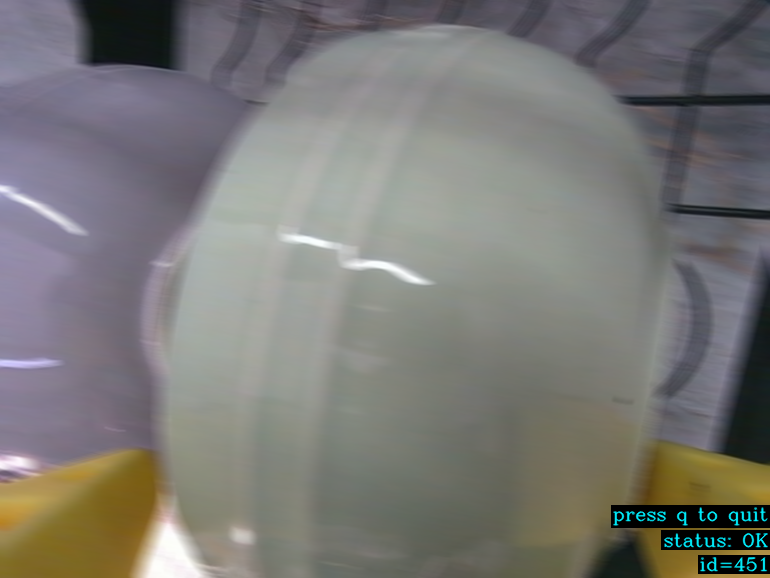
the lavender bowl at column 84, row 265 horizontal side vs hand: Left.
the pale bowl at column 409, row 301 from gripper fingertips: 4.7 centimeters.
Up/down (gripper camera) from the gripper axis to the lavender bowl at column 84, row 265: Up.
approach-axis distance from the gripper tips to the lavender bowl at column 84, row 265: 3.8 centimeters.
